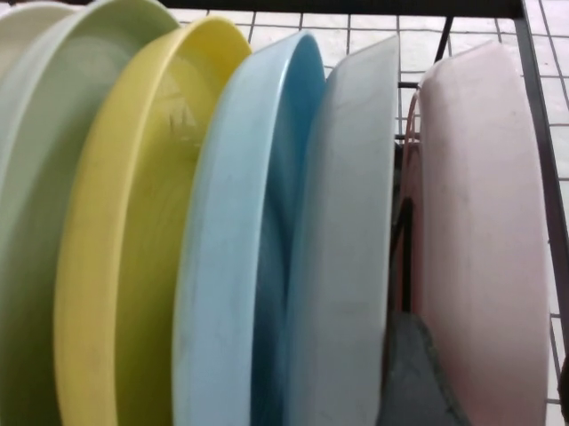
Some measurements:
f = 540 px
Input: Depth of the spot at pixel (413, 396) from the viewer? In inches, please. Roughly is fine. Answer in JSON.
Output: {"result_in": 3}
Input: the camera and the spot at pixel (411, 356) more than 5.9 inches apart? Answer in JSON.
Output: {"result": false}
